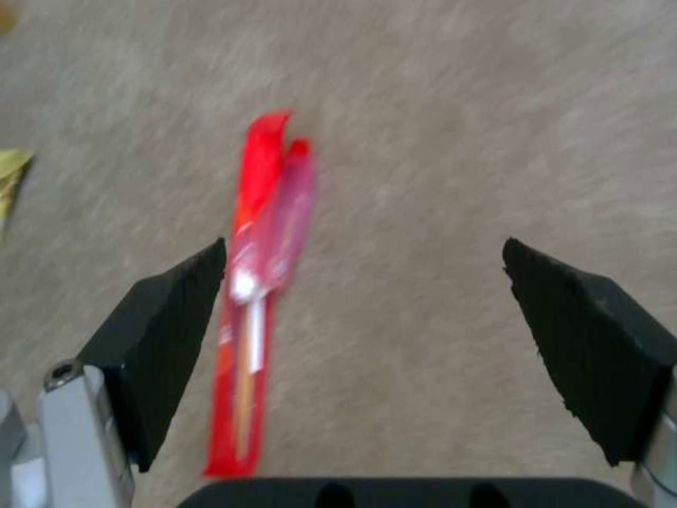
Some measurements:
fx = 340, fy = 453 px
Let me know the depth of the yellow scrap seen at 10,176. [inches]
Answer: 14.7 inches, roughly.
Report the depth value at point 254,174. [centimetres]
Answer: I'd estimate 29.0 centimetres.
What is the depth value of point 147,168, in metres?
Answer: 0.370 metres or so.
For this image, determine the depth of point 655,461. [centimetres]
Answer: Roughly 7.0 centimetres.
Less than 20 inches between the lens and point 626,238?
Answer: yes
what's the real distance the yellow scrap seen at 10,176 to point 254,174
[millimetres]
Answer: Straight line: 303 millimetres.
